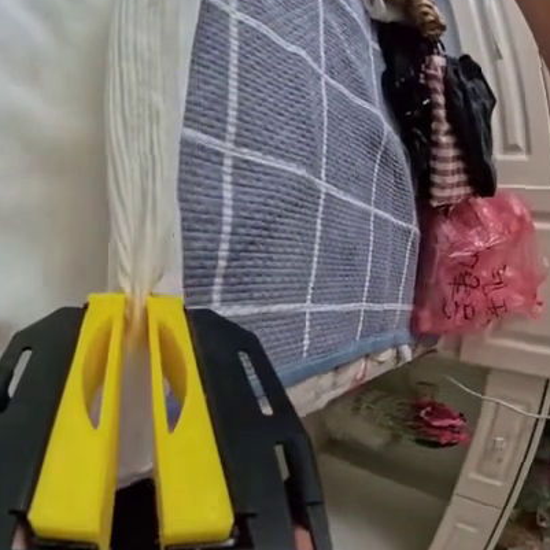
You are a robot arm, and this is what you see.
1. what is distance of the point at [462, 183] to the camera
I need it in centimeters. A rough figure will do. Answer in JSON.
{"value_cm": 86}
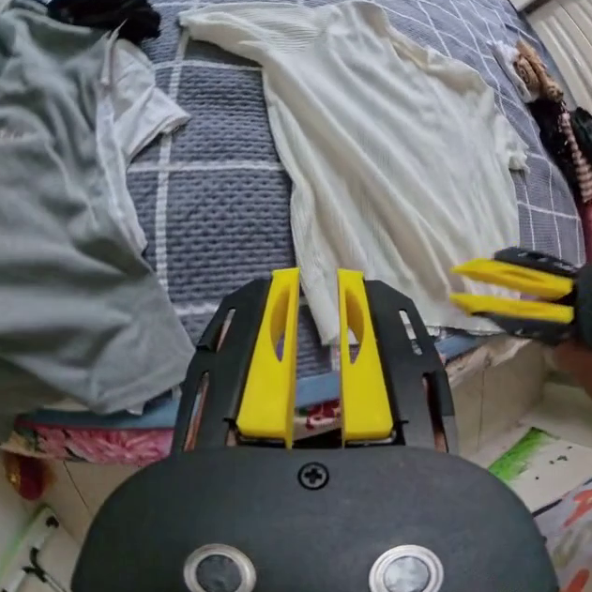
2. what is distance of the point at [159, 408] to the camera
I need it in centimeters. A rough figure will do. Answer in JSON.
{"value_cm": 26}
